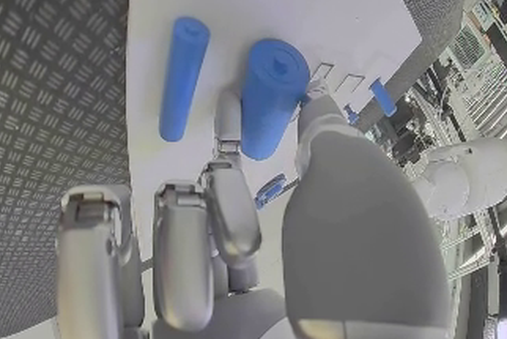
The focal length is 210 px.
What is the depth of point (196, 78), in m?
0.083
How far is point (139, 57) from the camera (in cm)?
7.8
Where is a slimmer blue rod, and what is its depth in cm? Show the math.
Pixel: (183, 76)
Edges: (173, 140), (193, 17)
Span in the image = √((193 − 173)² + (140 − 17)²) = 125 px
Physical span ≈ 4.8 cm
Distance = focal length × physical span ÷ span in the image = 210 × 4.8 ÷ 125 = 8.1 cm
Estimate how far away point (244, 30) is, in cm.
9.8
